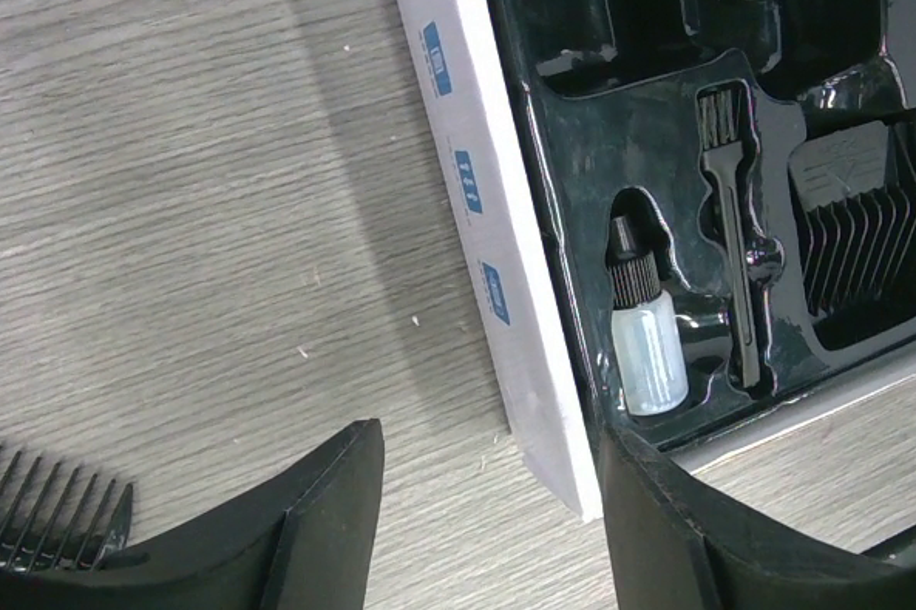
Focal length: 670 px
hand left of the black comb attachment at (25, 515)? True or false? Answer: false
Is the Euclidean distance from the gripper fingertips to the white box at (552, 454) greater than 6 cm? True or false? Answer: false
